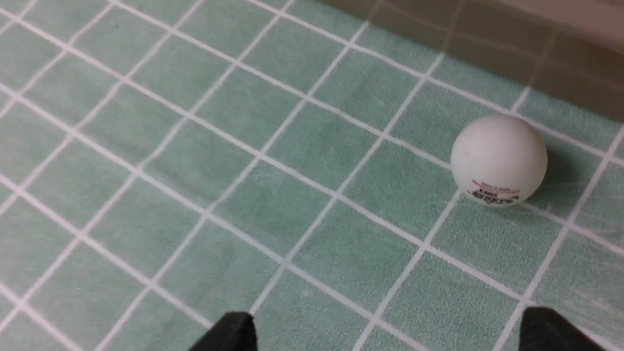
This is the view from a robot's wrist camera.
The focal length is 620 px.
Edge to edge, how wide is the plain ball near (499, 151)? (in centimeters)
3.9 cm.
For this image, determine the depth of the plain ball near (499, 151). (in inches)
9.9 in.
